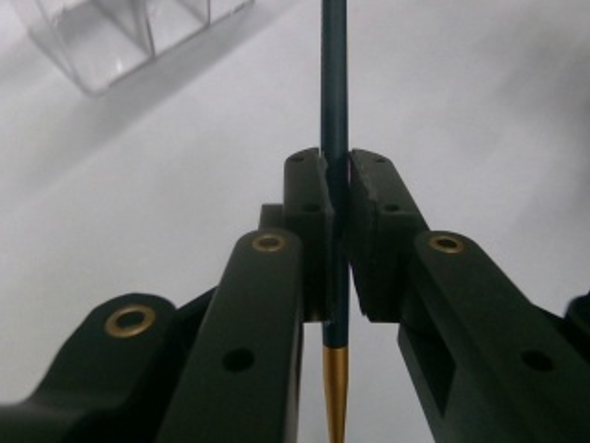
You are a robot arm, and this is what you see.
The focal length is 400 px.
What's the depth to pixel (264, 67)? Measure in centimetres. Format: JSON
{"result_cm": 24.8}
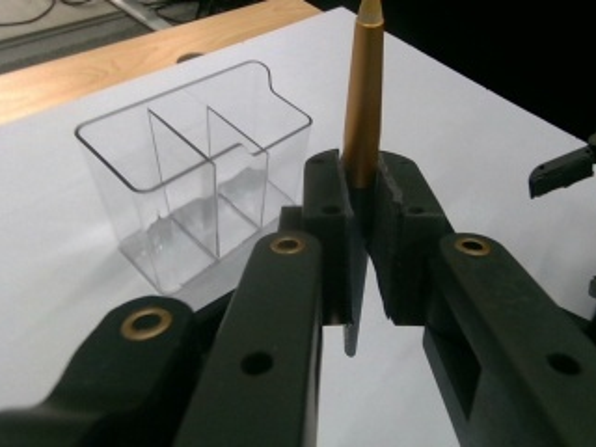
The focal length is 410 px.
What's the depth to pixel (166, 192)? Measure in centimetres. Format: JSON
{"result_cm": 20.5}
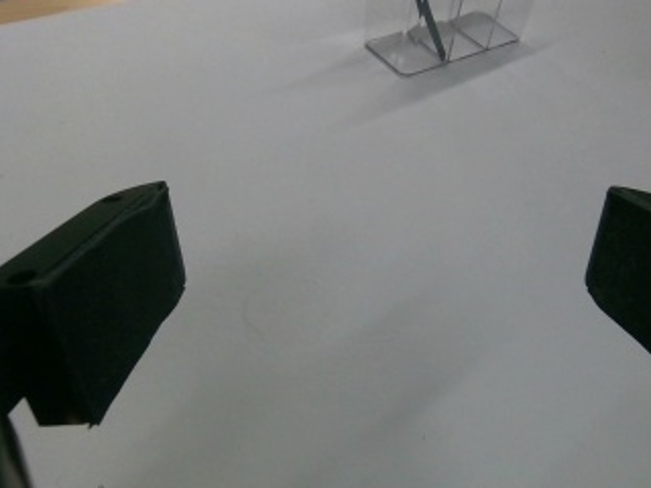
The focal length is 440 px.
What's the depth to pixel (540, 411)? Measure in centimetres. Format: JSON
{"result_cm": 17.8}
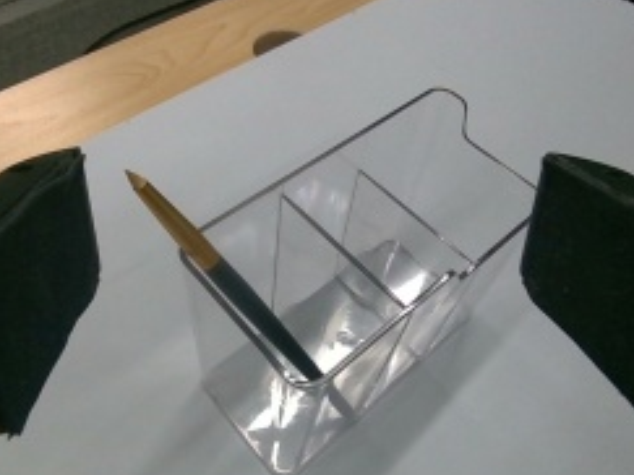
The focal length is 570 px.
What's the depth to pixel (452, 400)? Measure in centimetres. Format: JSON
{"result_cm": 25.7}
